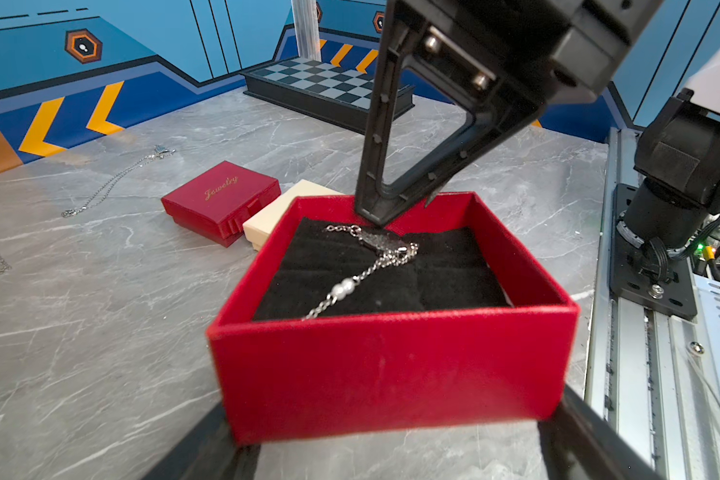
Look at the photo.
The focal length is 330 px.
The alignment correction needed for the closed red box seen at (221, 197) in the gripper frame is 19.2 cm left and 6.3 cm down.
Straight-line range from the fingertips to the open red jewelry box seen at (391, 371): 3.1 cm.
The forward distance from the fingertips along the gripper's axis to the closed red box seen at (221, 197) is 25.1 cm.
